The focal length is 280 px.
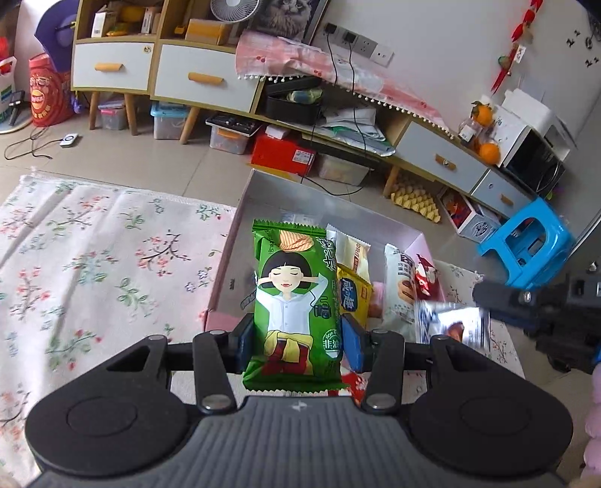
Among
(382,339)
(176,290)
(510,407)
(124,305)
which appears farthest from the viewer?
(176,290)

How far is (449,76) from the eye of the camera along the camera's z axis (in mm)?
946

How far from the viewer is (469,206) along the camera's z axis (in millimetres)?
1201

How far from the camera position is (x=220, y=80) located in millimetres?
757

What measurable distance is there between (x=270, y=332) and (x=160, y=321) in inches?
5.09

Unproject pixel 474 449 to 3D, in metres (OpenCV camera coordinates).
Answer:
(0.036, 0.039, 0.037)

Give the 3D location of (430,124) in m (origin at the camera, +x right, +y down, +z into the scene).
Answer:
(0.494, -0.489, 0.879)

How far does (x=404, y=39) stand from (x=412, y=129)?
44.5cm

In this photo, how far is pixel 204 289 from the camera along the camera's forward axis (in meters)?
0.24

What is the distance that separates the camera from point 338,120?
91.0cm

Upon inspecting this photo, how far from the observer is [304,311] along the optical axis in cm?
13.8

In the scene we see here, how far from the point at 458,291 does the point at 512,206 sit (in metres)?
1.20

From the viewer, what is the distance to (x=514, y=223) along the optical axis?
1.06 meters

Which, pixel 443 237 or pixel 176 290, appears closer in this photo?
pixel 176 290

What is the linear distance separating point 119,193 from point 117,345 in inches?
7.31

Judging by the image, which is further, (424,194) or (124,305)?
(424,194)

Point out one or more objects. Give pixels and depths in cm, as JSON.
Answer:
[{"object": "red snack pack", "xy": [357, 383], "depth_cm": 20.7}, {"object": "pink box", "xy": [219, 319], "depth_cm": 19.1}, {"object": "blue plastic stool", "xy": [526, 244], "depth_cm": 121.0}, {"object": "floral rug", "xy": [93, 263], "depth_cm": 21.3}, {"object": "green chip bag", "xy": [294, 297], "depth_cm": 14.2}]

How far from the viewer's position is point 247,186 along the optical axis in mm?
290
